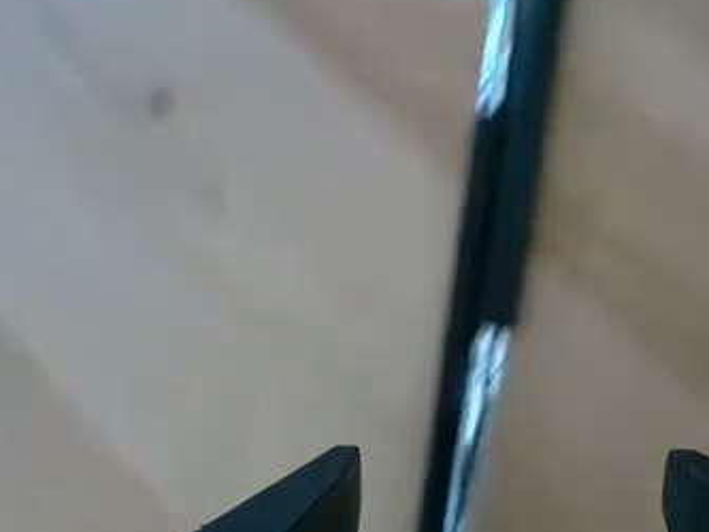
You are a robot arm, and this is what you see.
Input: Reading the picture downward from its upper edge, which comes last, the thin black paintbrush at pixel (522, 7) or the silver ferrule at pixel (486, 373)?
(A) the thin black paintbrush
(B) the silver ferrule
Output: B
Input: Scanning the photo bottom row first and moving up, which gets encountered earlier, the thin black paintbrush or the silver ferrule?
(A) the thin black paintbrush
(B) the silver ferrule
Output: B
